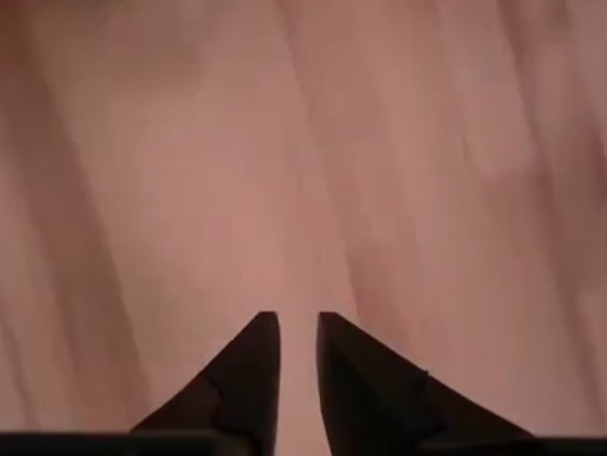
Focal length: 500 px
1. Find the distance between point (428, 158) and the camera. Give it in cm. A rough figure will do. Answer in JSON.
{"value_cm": 28}
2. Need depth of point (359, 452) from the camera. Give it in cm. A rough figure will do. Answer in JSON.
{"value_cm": 8}
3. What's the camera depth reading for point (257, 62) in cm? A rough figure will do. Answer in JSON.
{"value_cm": 26}
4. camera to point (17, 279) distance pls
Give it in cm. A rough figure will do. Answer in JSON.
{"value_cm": 21}
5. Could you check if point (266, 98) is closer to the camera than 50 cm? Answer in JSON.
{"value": true}
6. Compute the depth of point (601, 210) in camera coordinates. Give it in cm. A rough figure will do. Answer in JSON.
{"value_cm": 32}
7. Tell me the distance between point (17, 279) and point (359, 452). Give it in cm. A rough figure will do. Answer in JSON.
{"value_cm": 19}
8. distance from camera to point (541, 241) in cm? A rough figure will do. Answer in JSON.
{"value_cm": 31}
